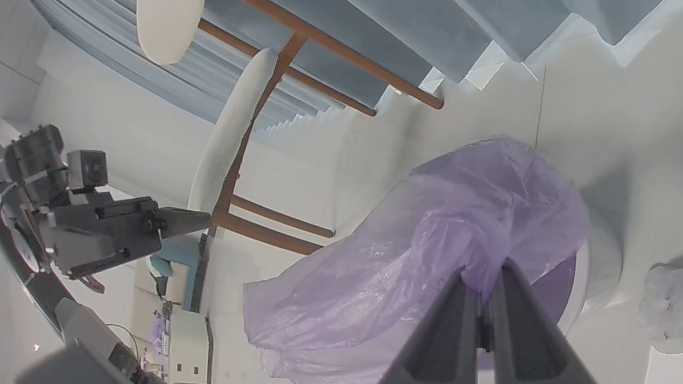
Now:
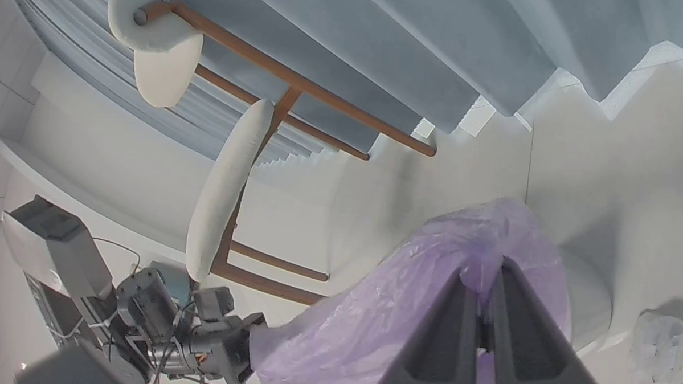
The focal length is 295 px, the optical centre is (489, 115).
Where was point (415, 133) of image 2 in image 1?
[423, 85]
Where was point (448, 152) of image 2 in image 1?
[455, 103]
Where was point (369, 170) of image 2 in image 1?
[375, 128]
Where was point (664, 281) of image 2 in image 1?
[677, 234]
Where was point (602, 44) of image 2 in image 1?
out of view
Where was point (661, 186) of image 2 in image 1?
[676, 136]
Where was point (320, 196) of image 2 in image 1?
[326, 154]
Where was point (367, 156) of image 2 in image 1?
[374, 112]
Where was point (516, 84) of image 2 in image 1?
[529, 27]
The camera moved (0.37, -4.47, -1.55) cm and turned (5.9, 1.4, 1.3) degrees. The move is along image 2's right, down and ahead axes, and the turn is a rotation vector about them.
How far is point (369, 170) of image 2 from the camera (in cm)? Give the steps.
Same point in image 1: (375, 128)
Lens distortion: small
With the camera's turn undone = (375, 128) rotated by (-5.9, -1.4, -1.3) degrees = (366, 162)
Disparity in y = 162 - 170 = -8 px, too small to triangulate
Depth by eye ≈ 93.6 cm
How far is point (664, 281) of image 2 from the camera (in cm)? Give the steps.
Same point in image 1: (677, 234)
Lens distortion: too large to triangulate
Depth by eye ≈ 35.0 cm
